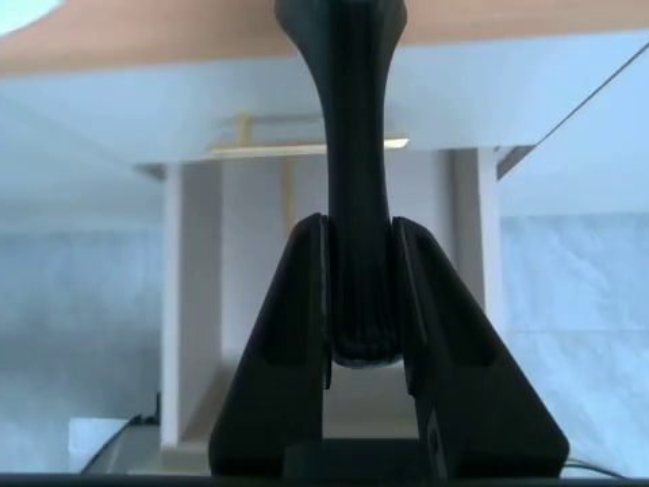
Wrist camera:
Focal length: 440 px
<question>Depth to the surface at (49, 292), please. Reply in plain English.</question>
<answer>The estimated depth of the surface at (49, 292) from the camera is 1050 mm.</answer>
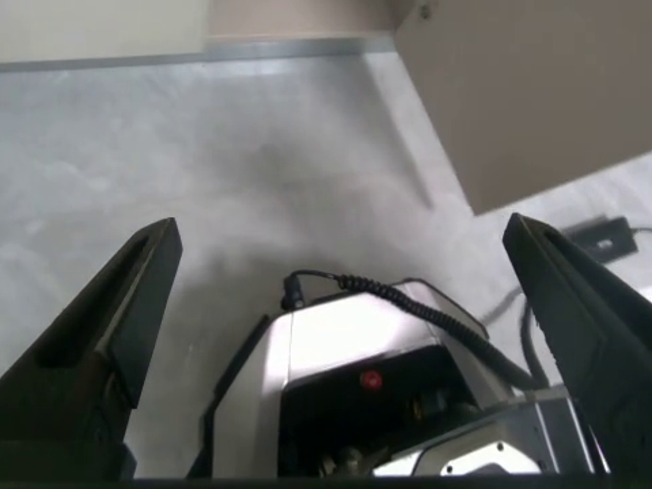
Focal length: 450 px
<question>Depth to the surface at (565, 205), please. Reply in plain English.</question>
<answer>The estimated depth of the surface at (565, 205) from the camera is 1082 mm.</answer>
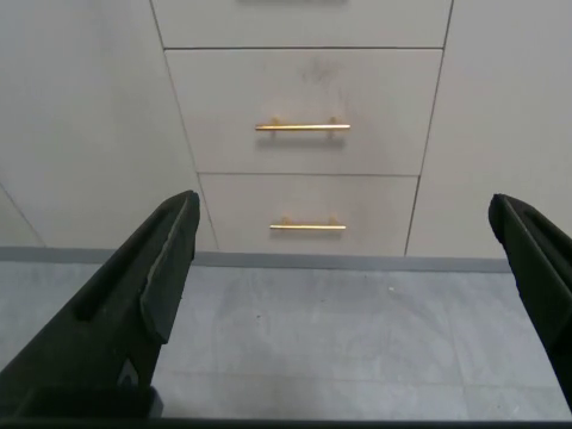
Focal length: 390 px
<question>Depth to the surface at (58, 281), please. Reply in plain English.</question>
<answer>The estimated depth of the surface at (58, 281) from the camera is 975 mm.</answer>
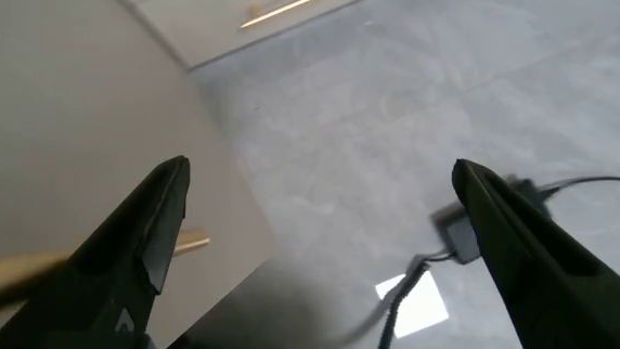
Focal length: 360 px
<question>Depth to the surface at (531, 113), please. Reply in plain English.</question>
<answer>The estimated depth of the surface at (531, 113) from the camera is 753 mm.</answer>
